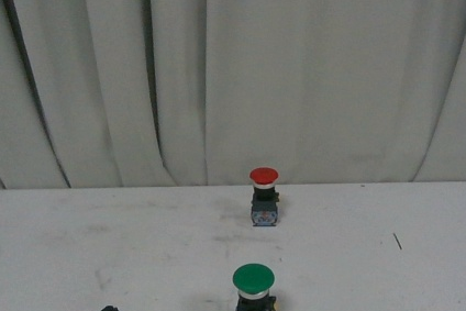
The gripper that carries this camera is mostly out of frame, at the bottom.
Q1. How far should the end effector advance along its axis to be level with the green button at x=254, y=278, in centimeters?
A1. ~24.9 cm.

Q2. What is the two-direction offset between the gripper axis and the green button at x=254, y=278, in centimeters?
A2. 0.2 cm to the left, then 19.3 cm down.

